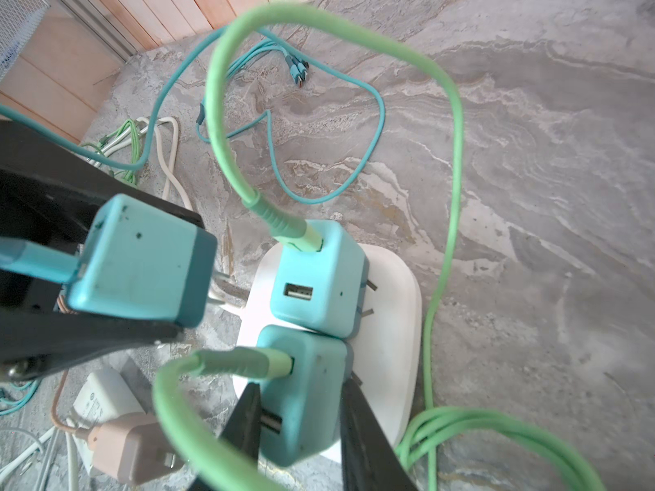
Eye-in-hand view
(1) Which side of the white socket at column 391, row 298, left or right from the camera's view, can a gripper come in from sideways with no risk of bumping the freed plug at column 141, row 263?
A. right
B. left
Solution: A. right
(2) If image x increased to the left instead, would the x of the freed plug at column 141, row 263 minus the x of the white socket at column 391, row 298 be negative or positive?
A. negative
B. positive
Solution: B. positive
